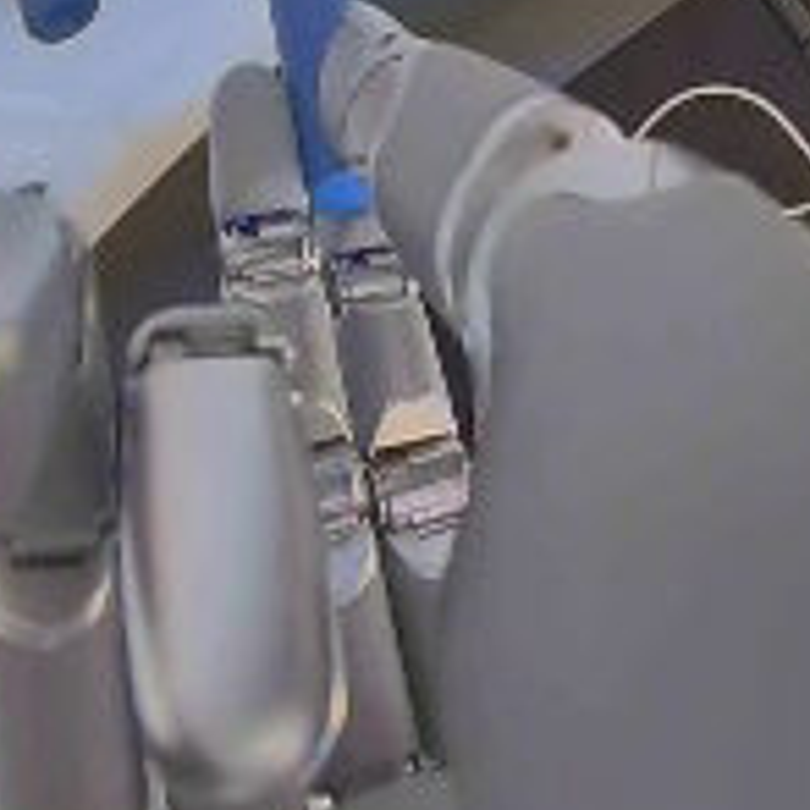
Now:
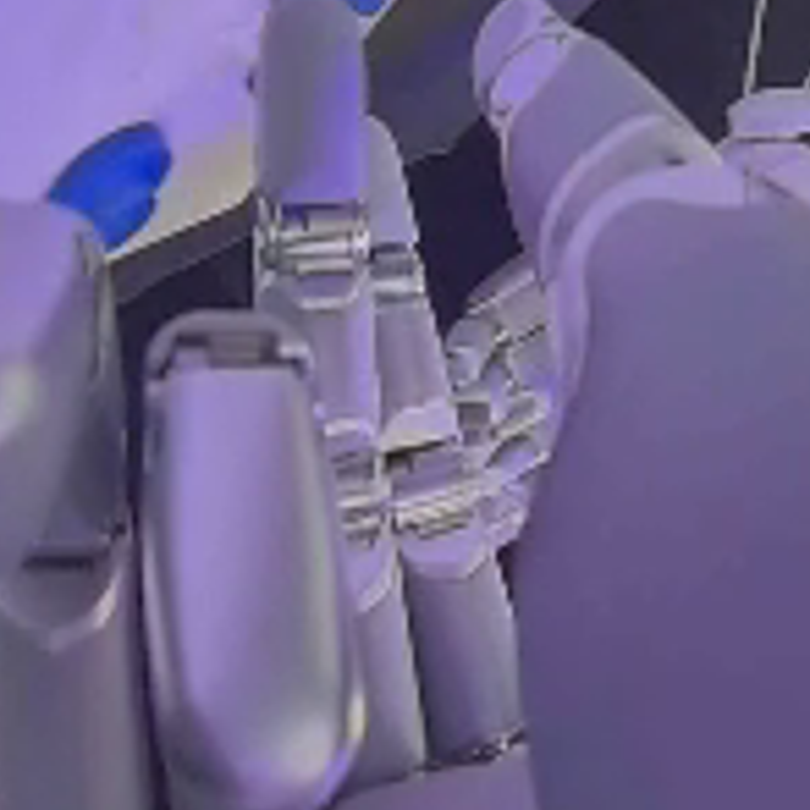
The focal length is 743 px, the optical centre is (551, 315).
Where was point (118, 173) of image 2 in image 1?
out of view
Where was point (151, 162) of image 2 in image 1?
out of view
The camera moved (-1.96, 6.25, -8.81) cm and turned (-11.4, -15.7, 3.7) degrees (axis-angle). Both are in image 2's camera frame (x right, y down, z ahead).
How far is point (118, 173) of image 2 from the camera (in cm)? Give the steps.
Same point in image 1: out of view, so can't triangulate
Depth by eye: about 25.9 cm
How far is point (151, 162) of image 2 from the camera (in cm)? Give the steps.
Same point in image 1: out of view, so can't triangulate
Depth by eye: about 27.3 cm
